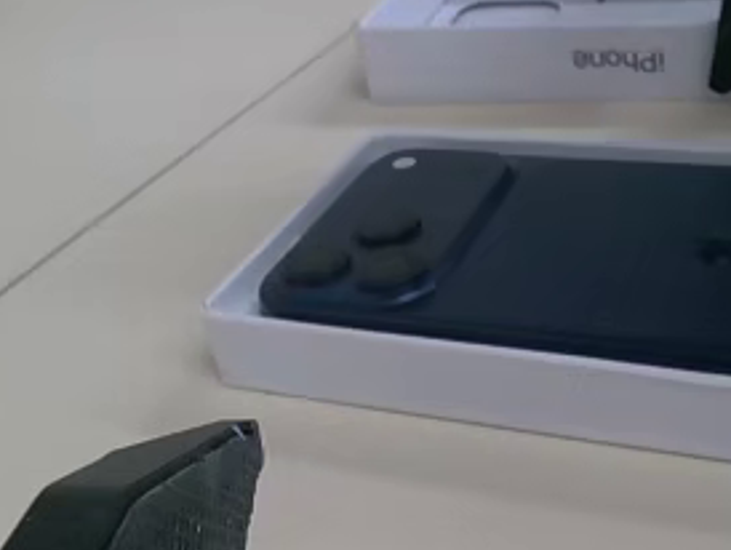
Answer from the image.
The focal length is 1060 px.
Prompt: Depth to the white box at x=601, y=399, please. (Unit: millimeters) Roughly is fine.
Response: 201 millimeters.

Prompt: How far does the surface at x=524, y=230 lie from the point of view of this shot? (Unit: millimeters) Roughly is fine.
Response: 244 millimeters.

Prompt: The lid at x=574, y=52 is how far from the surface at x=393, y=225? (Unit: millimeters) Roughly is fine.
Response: 123 millimeters.

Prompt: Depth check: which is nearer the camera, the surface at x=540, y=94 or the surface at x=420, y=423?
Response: The surface at x=420, y=423.

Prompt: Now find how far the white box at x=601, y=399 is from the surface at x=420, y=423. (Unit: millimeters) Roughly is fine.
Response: 43 millimeters.

